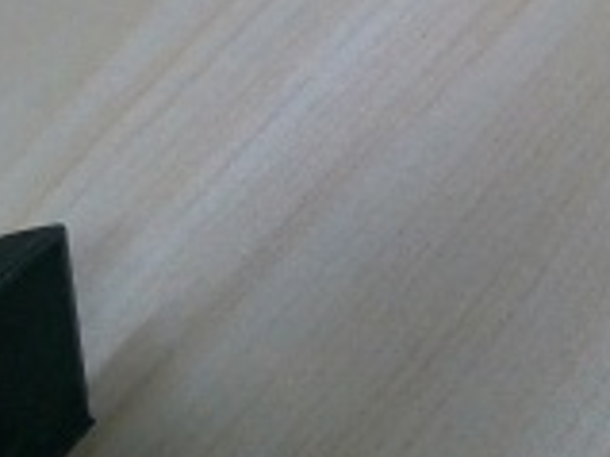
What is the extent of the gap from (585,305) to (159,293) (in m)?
0.05

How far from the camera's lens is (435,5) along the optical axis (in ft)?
0.40

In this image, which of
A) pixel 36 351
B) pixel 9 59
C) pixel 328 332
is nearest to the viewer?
pixel 36 351

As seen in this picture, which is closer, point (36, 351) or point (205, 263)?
point (36, 351)

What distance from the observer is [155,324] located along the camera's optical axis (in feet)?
0.34

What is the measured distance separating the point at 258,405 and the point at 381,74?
0.160ft

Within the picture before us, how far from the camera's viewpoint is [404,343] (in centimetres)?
10.0

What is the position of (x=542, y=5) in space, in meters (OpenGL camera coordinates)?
(0.035, 0.033, -0.119)

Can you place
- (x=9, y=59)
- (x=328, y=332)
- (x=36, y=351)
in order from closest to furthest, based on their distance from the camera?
1. (x=36, y=351)
2. (x=328, y=332)
3. (x=9, y=59)

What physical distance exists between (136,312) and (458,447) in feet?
0.14

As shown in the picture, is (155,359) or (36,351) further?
(155,359)

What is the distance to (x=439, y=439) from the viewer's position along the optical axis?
0.312 feet

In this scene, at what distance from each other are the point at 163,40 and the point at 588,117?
0.204 feet

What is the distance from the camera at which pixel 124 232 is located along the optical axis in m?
0.11

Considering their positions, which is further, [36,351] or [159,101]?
[159,101]

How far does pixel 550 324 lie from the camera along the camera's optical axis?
0.10 metres

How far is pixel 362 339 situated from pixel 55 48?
0.207 feet

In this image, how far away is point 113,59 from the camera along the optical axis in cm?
12.3

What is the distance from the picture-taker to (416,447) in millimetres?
95

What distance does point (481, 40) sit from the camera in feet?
0.39

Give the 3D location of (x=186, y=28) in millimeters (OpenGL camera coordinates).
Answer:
(-17, 29, -124)

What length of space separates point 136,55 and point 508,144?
0.06 m

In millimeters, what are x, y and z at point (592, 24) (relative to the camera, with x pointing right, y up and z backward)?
(42, 30, -117)
